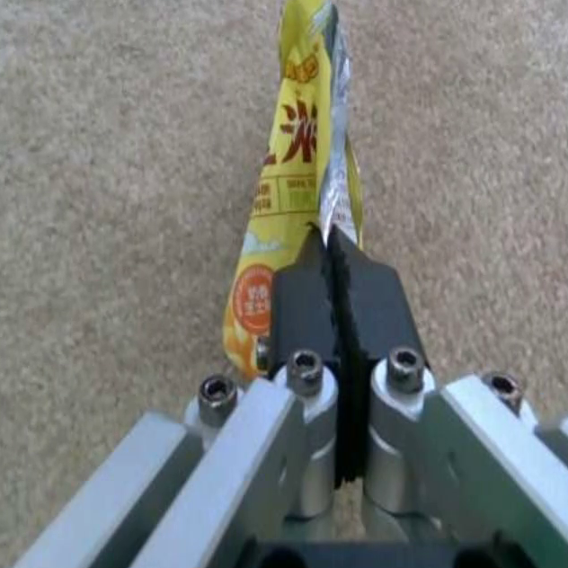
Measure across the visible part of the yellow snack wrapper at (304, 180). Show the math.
Physical size ≈ 3.3 cm
Edge pixels: (261, 172), (360, 192)
Size in pixels = √((360 − 261)² + (192 − 172)²) = 101 px
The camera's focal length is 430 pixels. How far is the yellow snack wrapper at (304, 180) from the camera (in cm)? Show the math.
Distance = focal length × physical size ÷ size in pixels = 430 × 3.3 ÷ 101 = 14.0 cm
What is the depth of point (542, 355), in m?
0.151
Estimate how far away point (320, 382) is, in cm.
9.0
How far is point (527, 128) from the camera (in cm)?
19.1
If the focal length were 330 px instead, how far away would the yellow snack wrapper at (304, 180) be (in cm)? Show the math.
Distance = focal length × physical size ÷ size in pixels = 330 × 3.3 ÷ 101 = 10.8 cm
